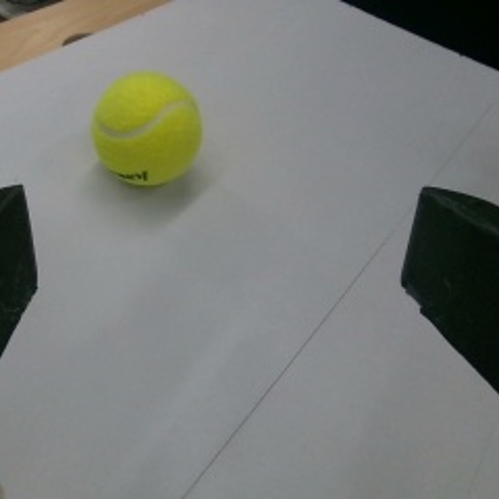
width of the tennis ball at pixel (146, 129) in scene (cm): 6.1
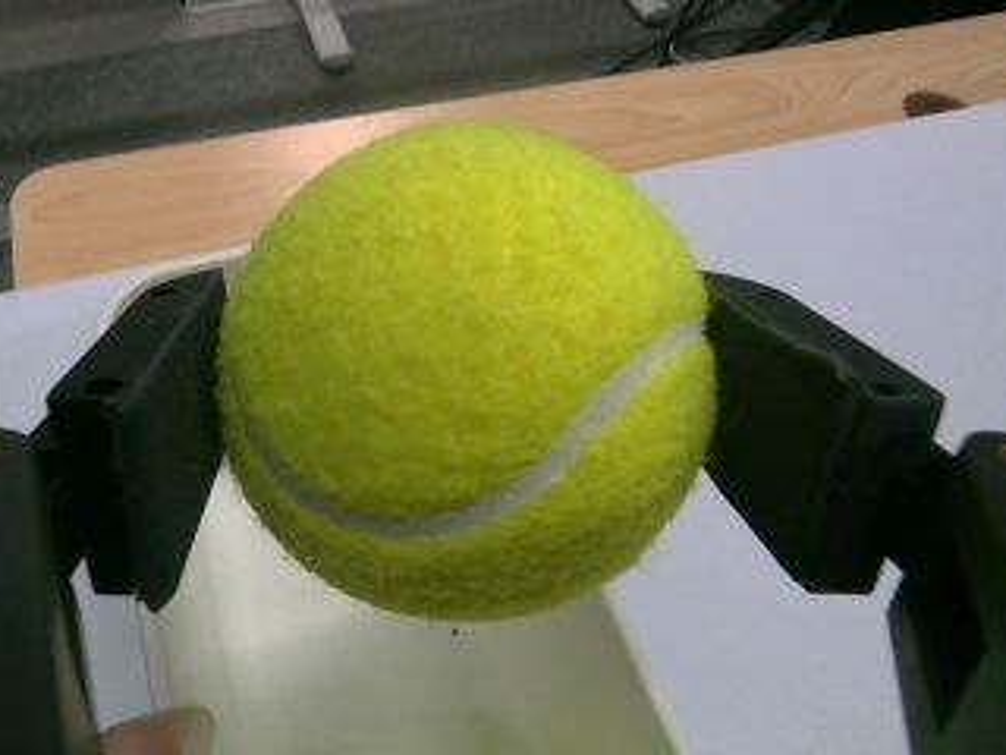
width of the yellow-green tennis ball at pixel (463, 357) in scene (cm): 5.4
